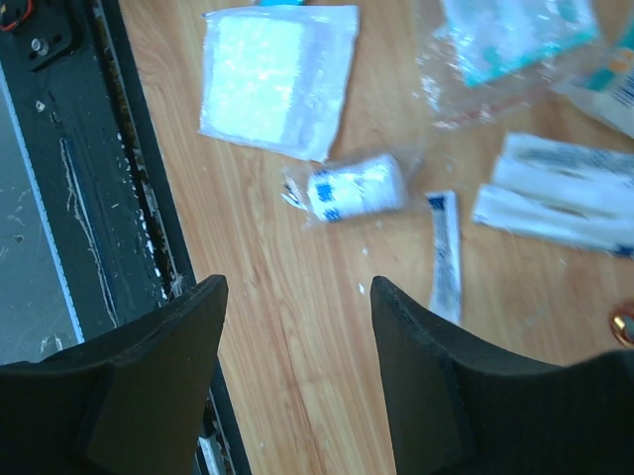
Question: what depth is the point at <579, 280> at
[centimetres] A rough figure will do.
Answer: approx. 21 cm

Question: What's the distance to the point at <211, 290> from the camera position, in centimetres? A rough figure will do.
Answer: approx. 13 cm

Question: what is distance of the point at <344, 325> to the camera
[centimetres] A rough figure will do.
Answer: approx. 27 cm

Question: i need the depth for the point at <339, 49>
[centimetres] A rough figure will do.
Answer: approx. 24 cm

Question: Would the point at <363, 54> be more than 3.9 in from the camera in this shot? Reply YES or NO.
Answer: YES

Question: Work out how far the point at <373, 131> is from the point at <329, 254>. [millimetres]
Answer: approx. 88 mm

